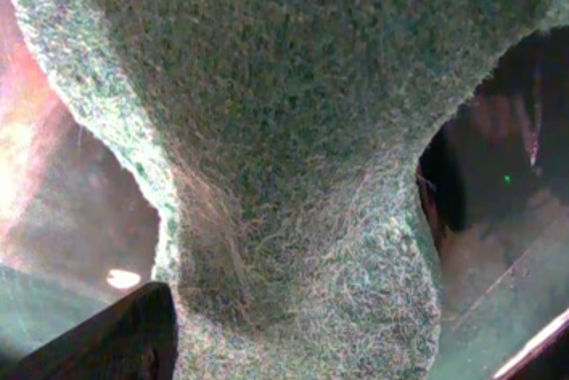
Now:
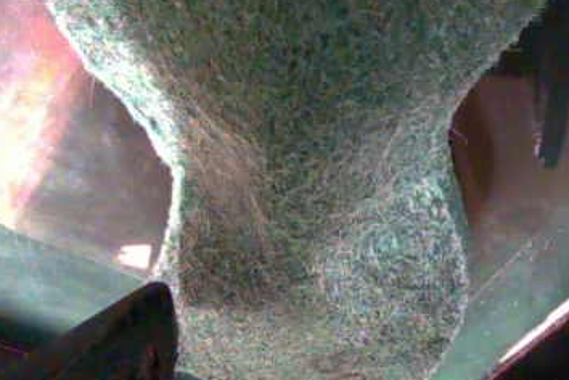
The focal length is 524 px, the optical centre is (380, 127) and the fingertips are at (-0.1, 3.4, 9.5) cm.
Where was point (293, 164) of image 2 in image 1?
[266, 213]
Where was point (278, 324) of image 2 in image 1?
[258, 361]
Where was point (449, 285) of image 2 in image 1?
[422, 317]
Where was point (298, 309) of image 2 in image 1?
[276, 348]
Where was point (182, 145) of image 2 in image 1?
[167, 190]
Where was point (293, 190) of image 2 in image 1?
[268, 237]
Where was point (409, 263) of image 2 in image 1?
[382, 297]
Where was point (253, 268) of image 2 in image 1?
[233, 307]
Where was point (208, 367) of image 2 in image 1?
out of view
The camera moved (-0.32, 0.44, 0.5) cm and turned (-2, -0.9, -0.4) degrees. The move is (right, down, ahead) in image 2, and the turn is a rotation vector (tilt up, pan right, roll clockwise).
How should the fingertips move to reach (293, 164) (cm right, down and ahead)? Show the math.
Match in image 1: (266, 213)
Lens distortion: small
With the camera's turn undone = (266, 213) rotated by (2, 0.9, 0.4) degrees = (275, 193)
Parallax in y = 193 − 164 = 29 px
Pixels from centre = 193 − 127 = 66 px
Depth = (focal length × move down − pixels from centre × move ahead) / parallax = (524 × 0.44 − 66 × 0.5) / 29 = (230.56 − 33) / 29 = 197.56 / 29 = 6.8 cm
Right of the camera = (x − centre x) × depth / focal length = (293 − 380) × 6.8 / 524 = -1.1 cm
Down from the camera = (y − centre y) × depth / focal length = (164 − 127) × 6.8 / 524 = 0.5 cm
From the fingertips = (right, down, depth) − fingertips = (-1.1, 0.5, 6.8) − (-0.1, 3.4, 9.5) = (-1.0, -2.9, -2.7) cm
Between the fingers? no
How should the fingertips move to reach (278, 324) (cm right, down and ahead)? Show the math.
Match in image 1: (258, 361)
Lens distortion: small
With the camera's turn undone = (258, 361) rotated by (2, 0.9, 0.4) degrees = (267, 338)
Parallax in y = 338 − 324 = 14 px
Pixels from centre = 338 − 127 = 211 px
Depth = (focal length × move down − pixels from centre × move ahead) / parallax = (524 × 0.44 − 211 × 0.5) / 14 = (230.56 − 105.5) / 14 = 125.06 / 14 = 8.9 cm
Right of the camera = (x − centre x) × depth / focal length = (278 − 380) × 8.9 / 524 = -1.7 cm
Down from the camera = (y − centre y) × depth / focal length = (324 − 127) × 8.9 / 524 = 3.3 cm
From the fingertips = (right, down, depth) − fingertips = (-1.7, 3.3, 8.9) − (-0.1, 3.4, 9.5) = (-1.6, -0.1, -0.6) cm
Between the fingers? yes
